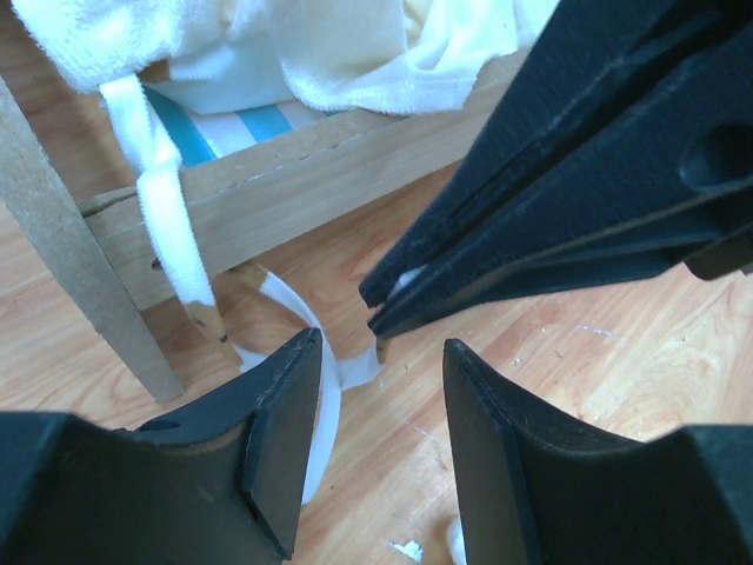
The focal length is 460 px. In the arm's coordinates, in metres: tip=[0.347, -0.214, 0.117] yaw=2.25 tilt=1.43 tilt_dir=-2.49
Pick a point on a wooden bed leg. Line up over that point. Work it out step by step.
Wooden bed leg: at (38, 199)
Where the gripper would land: (381, 343)
Offset right in the picture ≈ -0.088 m
Offset up in the picture ≈ 0.008 m
Picture right, in the arm's axes = (cos(yaw), sin(yaw)) = (cos(2.25), sin(2.25)) = (-0.628, 0.778)
Picture up, in the arm's axes = (-sin(yaw), cos(yaw)) = (-0.778, -0.628)
Move = offset right × picture right + offset up × picture up = -0.088 × (-0.628, 0.778) + 0.008 × (-0.778, -0.628) = (0.049, -0.073) m
Goal = tip + move = (0.347, -0.214) + (0.049, -0.073) = (0.396, -0.287) m
Length of the move = √(0.049² + (-0.073)²) = 0.088 m
Already lined up (within 0.02 m)? 0.088 ≥ 0.02, so no
